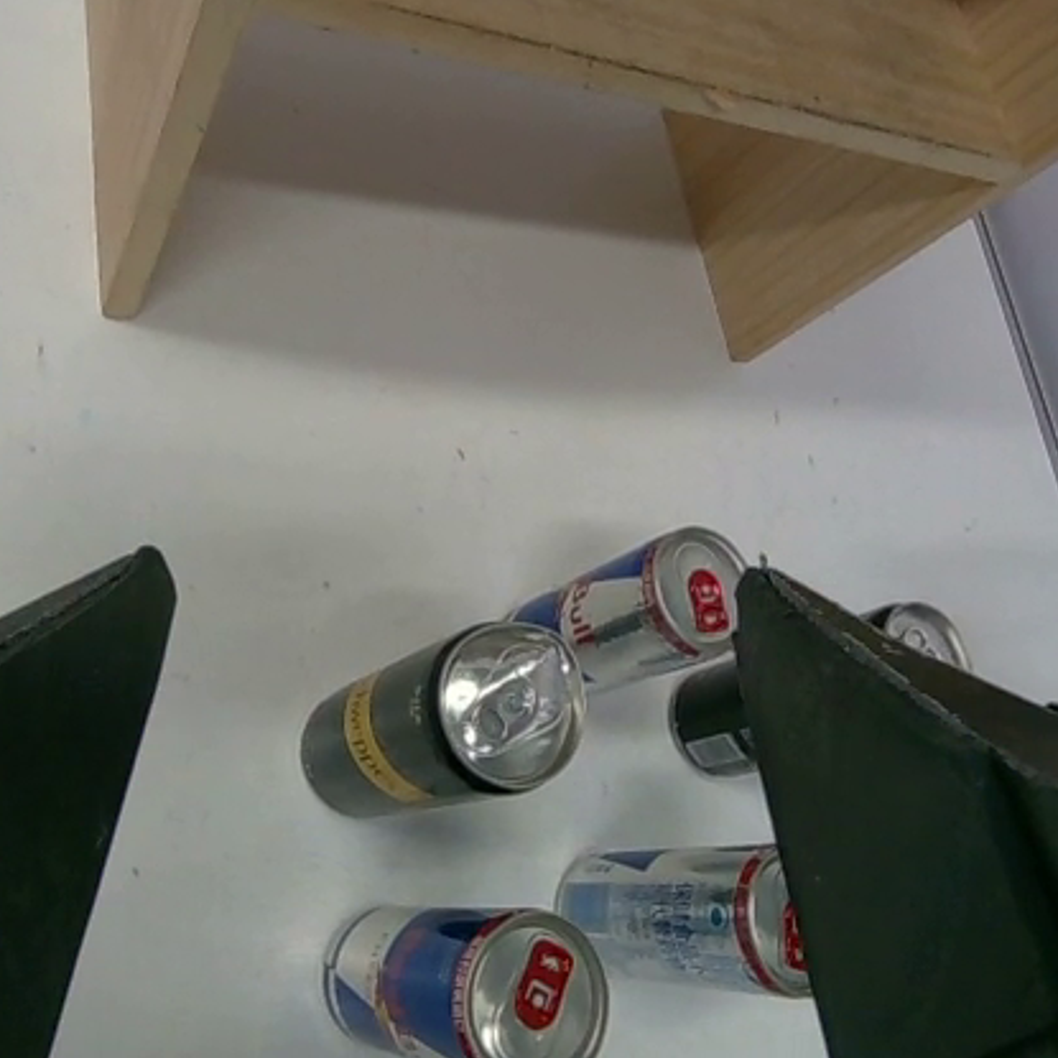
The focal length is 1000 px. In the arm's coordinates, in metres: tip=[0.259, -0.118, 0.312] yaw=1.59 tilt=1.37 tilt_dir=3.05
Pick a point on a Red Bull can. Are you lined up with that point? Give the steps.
Red Bull can: at (653, 613)
Where the gripper would land if lowered straight down: (106, 805)
Error right in the picture ≈ 0.170 m
Error up in the picture ≈ 0.071 m
Picture right, in the arm's axes = (cos(yaw), sin(yaw)) = (cos(1.59), sin(1.59)) = (-0.019, 1.000)
Picture up, in the arm's axes = (-sin(yaw), cos(yaw)) = (-1.000, -0.019)
Move = error right × picture right + error up × picture up = 0.170 × (-0.019, 1.000) + 0.071 × (-1.000, -0.019) = (-0.074, 0.169) m
Target = tip + move = (0.259, -0.118) + (-0.074, 0.169) = (0.185, 0.051) m
Length of the move = √((-0.074)² + 0.169²) = 0.184 m
Lined up (within 0.02 m)? 0.184 ≥ 0.02, so no
